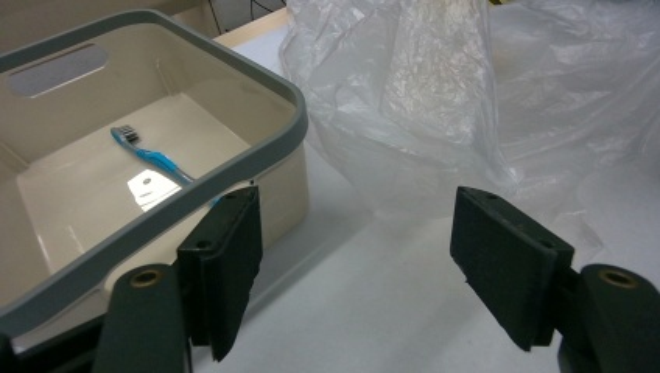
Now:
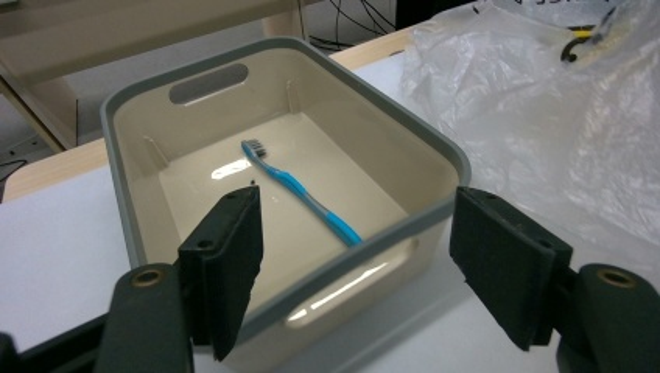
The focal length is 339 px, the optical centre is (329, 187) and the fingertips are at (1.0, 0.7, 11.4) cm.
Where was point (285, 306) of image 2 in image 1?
[107, 263]
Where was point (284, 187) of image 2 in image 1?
[156, 167]
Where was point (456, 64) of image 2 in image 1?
[319, 19]
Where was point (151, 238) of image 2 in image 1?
out of view
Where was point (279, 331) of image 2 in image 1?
[101, 293]
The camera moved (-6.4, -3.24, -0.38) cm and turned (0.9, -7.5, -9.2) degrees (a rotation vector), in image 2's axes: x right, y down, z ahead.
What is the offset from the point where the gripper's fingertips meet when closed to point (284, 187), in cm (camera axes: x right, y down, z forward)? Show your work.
Match in image 1: (156, 167)
Lens distortion: small
Corrected for the turn = (156, 167) rotated by (-0.9, 7.5, 9.2) degrees = (213, 151)
Shift in x = 213 - 284 = -71 px
Pixels from centre = 213 - 329 = -116 px
Depth = (focal length · move right - pixels from centre · move ahead) / shift = (339 · (-6.4) - (-116) · (-0.38)) / (-71) = (-2169.6 - 44.08) / (-71) = -2213.68 / (-71) = 31.2 cm
Right of the camera = (x - centre x) · depth / focal length = (284 - 329) · 31.2 / 339 = -4.1 cm
Down from the camera = (y - centre y) · depth / focal length = (187 - 187) · 31.2 / 339 = 0.0 cm
From the fingertips = (right, down, depth) - fingertips = (-4.1, 0.0, 31.2) - (1.0, 0.7, 11.4) = (-5.1, -0.7, 19.8) cm
Between the fingers? no
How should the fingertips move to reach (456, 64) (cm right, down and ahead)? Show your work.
Match in image 1: (319, 19)
Lens distortion: small
Corrected for the turn = (319, 19) rotated by (-0.9, 7.5, 9.2) degrees = (390, 28)
Shift in x = 390 - 456 = -66 px
Pixels from centre = 390 - 329 = 61 px
Depth = (focal length · move right - pixels from centre · move ahead) / shift = (339 · (-6.4) - 61 · (-0.38)) / (-66) = (-2169.6 - (-23.18)) / (-66) = -2146.42 / (-66) = 32.5 cm
Right of the camera = (x - centre x) · depth / focal length = (456 - 329) · 32.5 / 339 = 12.2 cm
Down from the camera = (y - centre y) · depth / focal length = (64 - 187) · 32.5 / 339 = -11.8 cm
From the fingertips = (right, down, depth) - fingertips = (12.2, -11.8, 32.5) - (1.0, 0.7, 11.4) = (11.2, -12.5, 21.1) cm
Between the fingers? no
